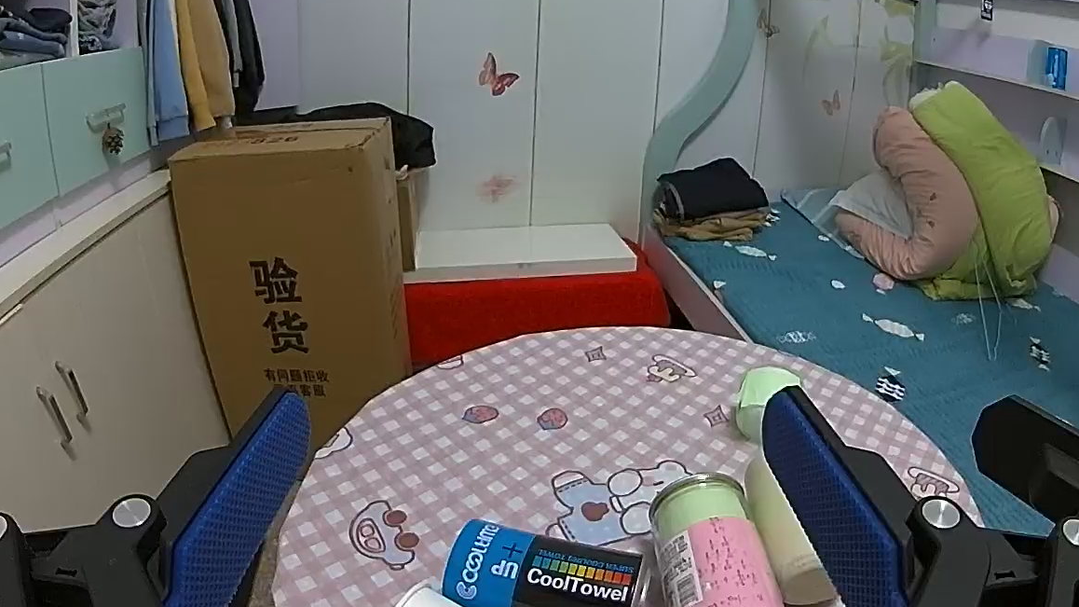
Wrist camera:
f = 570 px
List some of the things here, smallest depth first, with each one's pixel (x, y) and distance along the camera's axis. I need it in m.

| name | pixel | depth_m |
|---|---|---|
| white paper cup | [799, 572] | 0.274 |
| large cardboard box | [289, 235] | 1.063 |
| green pillow | [1007, 186] | 1.201 |
| pink pillow | [943, 212] | 1.279 |
| folded dark clothing | [412, 136] | 1.549 |
| folded dark clothing | [721, 186] | 1.698 |

